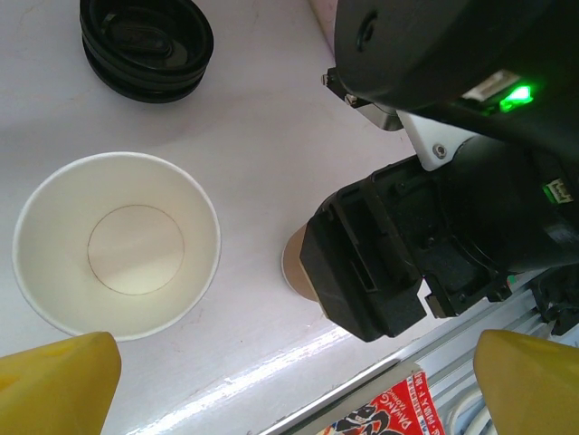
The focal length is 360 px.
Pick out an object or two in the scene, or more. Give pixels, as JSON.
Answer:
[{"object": "small green light", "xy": [517, 93]}]

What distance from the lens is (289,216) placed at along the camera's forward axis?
319mm

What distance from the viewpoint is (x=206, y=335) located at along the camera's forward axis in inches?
11.07

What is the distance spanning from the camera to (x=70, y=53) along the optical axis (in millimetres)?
275

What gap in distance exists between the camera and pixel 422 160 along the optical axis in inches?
5.52

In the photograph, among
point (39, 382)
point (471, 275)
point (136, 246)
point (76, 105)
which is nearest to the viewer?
point (39, 382)

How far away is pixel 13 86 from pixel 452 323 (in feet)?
1.439

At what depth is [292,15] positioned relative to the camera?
0.349 metres

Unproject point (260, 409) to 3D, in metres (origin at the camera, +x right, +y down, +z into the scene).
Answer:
(-0.024, 0.156, 0.288)

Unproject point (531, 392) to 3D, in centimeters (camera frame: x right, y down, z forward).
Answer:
(5.0, 3.6, 7.3)

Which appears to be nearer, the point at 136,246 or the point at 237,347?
the point at 136,246

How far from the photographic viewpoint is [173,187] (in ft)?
0.637

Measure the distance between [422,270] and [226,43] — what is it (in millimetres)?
282

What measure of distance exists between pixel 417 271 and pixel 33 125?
0.927 feet

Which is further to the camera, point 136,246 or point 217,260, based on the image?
point 136,246

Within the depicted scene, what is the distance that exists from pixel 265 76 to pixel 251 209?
12.6 centimetres

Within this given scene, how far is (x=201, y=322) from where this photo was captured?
0.921ft

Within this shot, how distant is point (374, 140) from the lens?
1.188ft
